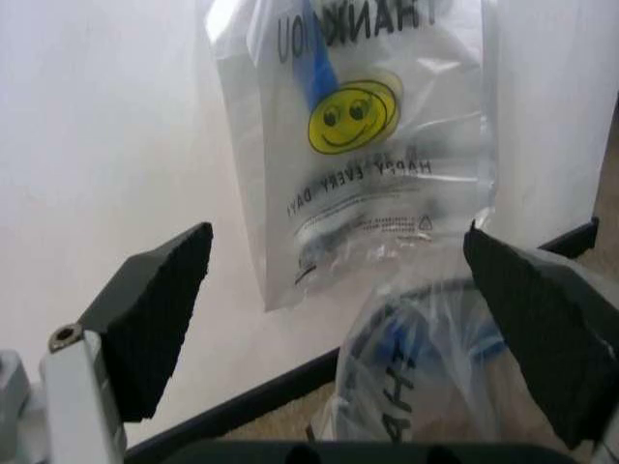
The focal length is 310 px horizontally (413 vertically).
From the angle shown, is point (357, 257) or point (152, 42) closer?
point (152, 42)

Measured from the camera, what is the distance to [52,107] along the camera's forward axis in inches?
13.54

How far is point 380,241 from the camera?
44.9cm

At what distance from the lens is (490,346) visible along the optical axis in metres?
0.299

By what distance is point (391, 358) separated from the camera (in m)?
0.311

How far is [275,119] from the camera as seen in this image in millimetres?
342

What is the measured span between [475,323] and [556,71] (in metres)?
0.356

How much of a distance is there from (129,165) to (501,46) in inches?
19.91

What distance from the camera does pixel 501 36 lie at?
42.9 centimetres

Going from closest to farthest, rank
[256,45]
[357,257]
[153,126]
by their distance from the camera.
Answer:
[256,45]
[153,126]
[357,257]

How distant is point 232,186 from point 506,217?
445mm

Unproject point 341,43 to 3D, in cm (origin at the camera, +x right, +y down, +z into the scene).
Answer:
(4.0, -16.7, 36.8)

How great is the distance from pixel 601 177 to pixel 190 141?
66.9 cm

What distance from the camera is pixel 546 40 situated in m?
0.444

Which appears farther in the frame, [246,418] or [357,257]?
[246,418]

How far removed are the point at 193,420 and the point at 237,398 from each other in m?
0.078

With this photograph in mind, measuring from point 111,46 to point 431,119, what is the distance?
0.370m

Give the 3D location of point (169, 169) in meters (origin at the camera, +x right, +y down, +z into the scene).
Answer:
(-0.172, -0.060, 0.390)

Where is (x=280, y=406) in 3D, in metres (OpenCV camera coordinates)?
(-0.047, 0.228, 0.553)

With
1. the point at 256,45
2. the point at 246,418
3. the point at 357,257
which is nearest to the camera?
the point at 256,45

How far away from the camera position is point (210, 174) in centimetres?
40.2

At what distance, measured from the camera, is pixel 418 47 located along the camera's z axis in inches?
14.01

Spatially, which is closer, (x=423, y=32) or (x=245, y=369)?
(x=423, y=32)
